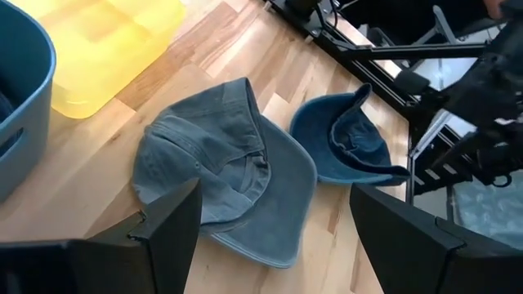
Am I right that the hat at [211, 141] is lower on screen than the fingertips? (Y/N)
N
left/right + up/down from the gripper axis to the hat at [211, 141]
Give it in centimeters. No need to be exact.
7 centimeters left / 5 centimeters down
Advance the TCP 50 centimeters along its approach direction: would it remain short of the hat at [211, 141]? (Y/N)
N
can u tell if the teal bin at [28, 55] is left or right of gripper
Left
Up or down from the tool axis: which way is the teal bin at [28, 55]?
Up
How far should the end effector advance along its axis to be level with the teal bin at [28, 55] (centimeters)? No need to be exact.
Approximately 11 centimeters
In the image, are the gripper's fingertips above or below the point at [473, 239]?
Above
